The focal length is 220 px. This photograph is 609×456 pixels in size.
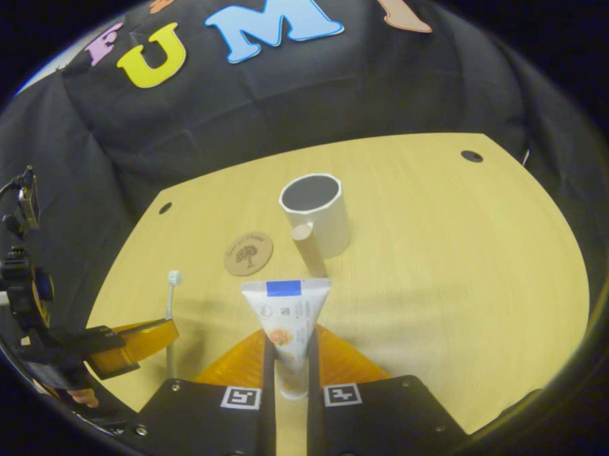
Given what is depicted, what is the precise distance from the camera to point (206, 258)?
0.374 metres

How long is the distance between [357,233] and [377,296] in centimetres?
11.9

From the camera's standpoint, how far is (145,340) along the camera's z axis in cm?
15.5

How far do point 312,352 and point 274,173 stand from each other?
0.506 meters

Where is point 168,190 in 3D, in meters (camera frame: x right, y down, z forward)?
(-0.522, -0.174, 0.718)

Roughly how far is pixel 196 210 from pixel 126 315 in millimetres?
350

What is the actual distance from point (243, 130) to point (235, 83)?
18.9 centimetres

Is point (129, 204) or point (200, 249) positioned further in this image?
point (129, 204)

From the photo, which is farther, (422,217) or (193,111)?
(193,111)

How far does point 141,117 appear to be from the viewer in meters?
0.551

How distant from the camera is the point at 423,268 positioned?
0.251 metres

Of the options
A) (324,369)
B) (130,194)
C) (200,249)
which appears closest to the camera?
(324,369)

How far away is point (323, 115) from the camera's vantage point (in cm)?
55.8

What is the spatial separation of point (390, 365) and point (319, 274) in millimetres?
155

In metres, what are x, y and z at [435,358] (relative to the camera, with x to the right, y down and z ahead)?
(0.147, 0.156, 0.164)

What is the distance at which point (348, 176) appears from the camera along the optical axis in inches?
17.61

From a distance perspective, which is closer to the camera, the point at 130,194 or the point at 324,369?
the point at 324,369

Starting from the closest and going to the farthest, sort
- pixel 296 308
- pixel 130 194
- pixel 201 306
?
1. pixel 296 308
2. pixel 201 306
3. pixel 130 194

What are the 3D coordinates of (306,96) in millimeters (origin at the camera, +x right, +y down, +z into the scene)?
(13, -427, 516)

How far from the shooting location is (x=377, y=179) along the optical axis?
413mm

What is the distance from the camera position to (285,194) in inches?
11.24

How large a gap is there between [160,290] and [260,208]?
11.11 inches

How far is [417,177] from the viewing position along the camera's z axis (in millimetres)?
385
